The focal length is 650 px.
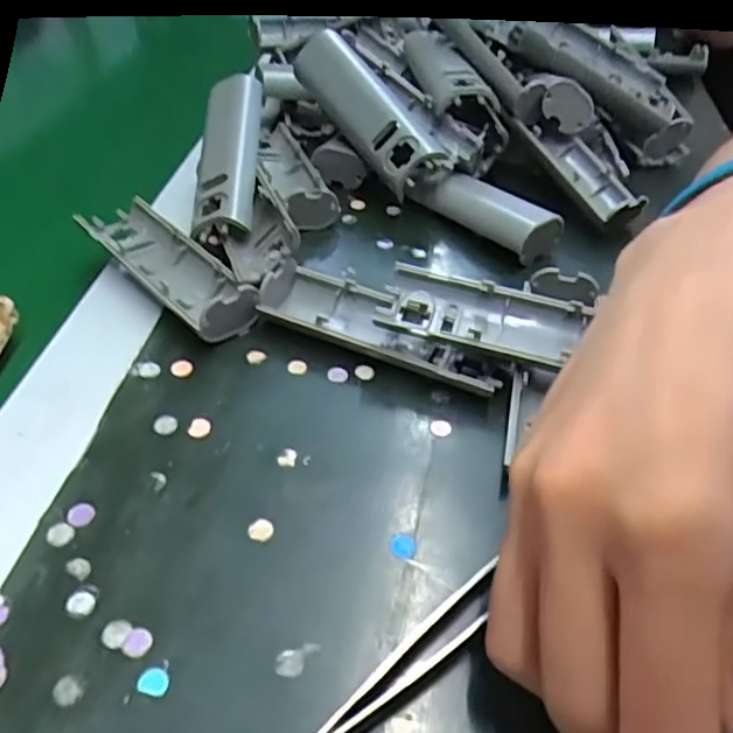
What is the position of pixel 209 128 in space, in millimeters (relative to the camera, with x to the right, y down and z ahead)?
(-82, -124, 339)

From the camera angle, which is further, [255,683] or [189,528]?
[189,528]

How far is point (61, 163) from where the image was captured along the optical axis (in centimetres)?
74.8

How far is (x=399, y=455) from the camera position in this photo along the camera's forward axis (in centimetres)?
23.6

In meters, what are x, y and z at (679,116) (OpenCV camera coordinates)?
(0.187, -0.149, 0.386)

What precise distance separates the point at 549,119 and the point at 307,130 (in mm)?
144

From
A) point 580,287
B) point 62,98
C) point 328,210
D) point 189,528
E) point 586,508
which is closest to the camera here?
point 586,508

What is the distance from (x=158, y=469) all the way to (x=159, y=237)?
0.134 meters

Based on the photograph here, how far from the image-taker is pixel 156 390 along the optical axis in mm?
254

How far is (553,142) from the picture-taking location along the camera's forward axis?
1.197 ft

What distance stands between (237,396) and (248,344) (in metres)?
0.030

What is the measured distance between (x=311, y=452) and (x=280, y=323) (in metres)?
0.065

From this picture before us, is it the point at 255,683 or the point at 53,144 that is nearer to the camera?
the point at 255,683

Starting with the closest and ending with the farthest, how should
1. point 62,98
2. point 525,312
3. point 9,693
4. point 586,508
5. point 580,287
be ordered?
point 586,508 → point 9,693 → point 525,312 → point 580,287 → point 62,98

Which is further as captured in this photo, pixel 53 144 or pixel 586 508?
pixel 53 144

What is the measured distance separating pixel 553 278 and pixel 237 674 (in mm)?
203

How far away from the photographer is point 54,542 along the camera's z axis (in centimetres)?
20.8

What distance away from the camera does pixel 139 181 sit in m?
0.739

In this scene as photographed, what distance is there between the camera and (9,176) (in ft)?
2.509

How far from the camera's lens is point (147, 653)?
18.5 centimetres

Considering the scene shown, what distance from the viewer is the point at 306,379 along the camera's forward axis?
26.3 centimetres

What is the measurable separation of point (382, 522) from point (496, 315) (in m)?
0.098

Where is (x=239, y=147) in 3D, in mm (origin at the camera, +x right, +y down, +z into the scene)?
(-64, -110, 327)
